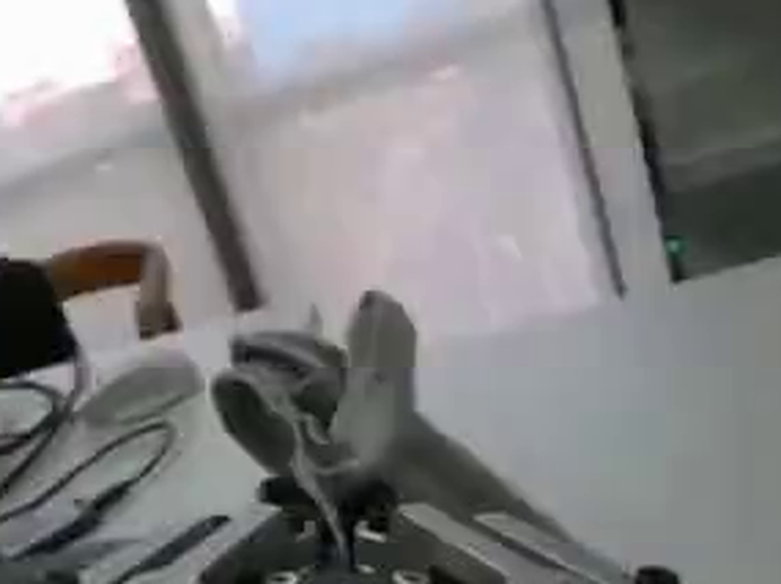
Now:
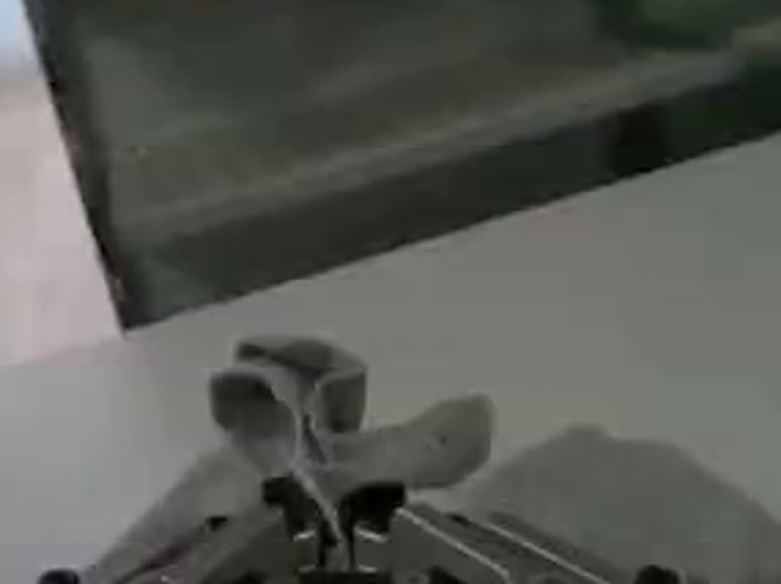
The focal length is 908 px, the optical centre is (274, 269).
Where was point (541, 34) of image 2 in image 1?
out of view
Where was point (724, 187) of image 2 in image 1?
out of view
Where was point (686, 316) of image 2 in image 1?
out of view
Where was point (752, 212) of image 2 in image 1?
out of view
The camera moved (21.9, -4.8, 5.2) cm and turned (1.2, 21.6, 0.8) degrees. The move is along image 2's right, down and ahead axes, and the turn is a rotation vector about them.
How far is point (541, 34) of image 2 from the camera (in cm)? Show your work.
Same point in image 1: out of view, so can't triangulate
Depth ≈ 157.7 cm
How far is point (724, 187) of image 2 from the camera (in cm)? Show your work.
Same point in image 1: out of view, so can't triangulate
Depth ≈ 61.3 cm
